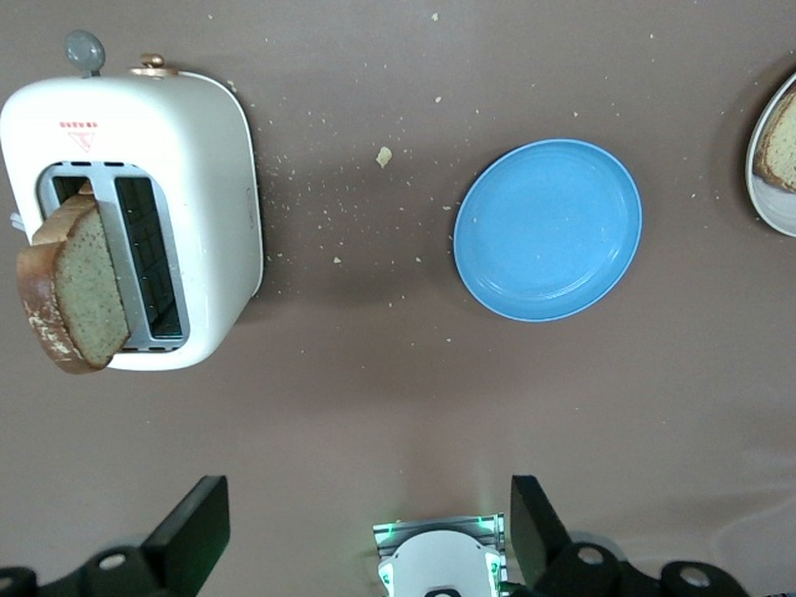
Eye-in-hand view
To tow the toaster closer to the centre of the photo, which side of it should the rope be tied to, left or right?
right
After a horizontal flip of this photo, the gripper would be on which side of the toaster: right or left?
left
